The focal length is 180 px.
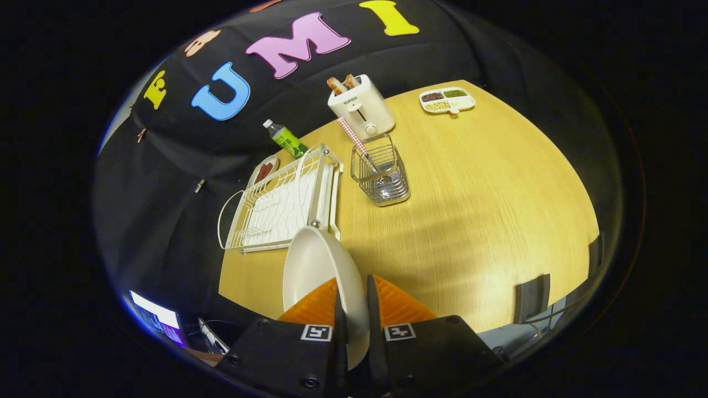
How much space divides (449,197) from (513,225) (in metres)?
0.123

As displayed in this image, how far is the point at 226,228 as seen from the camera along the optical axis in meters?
0.928

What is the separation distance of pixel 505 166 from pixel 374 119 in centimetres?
32.0

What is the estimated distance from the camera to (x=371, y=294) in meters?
0.107

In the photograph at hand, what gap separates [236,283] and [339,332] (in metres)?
0.599

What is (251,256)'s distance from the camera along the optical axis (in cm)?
47.8

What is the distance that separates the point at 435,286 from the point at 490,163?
10.26 inches

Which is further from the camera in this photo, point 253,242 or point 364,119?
point 253,242

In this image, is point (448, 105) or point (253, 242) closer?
point (448, 105)

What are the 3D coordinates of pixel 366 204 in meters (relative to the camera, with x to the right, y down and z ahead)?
(0.015, -0.005, 0.359)

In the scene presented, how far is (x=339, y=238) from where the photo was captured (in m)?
0.343

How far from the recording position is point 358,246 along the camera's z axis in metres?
0.312

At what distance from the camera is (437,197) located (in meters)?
0.286

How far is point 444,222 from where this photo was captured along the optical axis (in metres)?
0.257

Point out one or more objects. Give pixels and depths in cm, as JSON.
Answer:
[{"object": "small dish", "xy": [264, 170], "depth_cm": 71.1}, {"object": "bench", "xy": [470, 221], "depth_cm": 23.4}, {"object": "dish rack", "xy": [282, 202], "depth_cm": 52.8}, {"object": "divided tray", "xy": [446, 100], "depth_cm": 37.3}]

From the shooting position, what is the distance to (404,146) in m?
0.396

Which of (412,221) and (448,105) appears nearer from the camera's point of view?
(412,221)

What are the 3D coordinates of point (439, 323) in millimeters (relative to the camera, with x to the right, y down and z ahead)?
(38, 64, 62)
